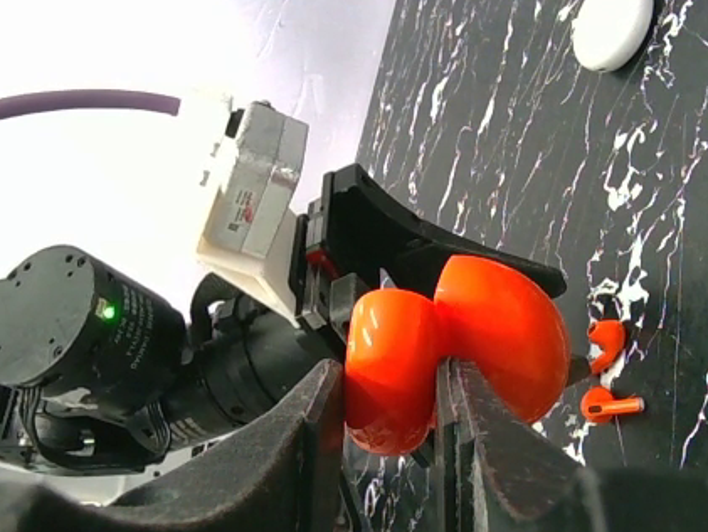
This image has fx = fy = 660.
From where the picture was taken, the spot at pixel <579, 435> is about 30.3 centimetres away.
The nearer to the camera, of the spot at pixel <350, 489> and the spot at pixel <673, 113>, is the spot at pixel <673, 113>.
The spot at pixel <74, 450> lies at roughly 31.3 centimetres from the camera.
